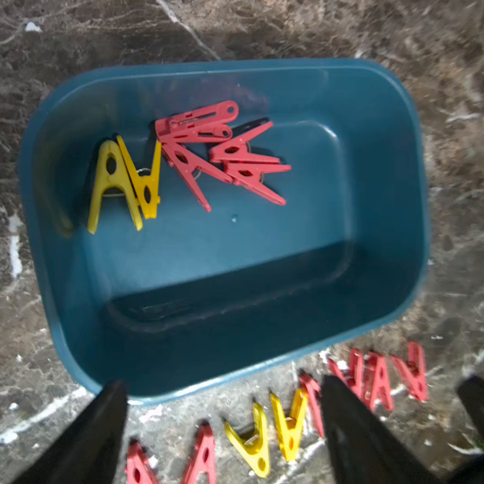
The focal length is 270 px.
If we want the outermost yellow clothespin near (x=290, y=424) and the red clothespin near (x=414, y=375) less likely to touch, which way should the outermost yellow clothespin near (x=290, y=424) be nudged sideways in the picture, left or right?
left
Looking through the camera, which side of the outermost yellow clothespin near (x=290, y=424) does the red clothespin near (x=414, y=375) not sit on, left or right?
left
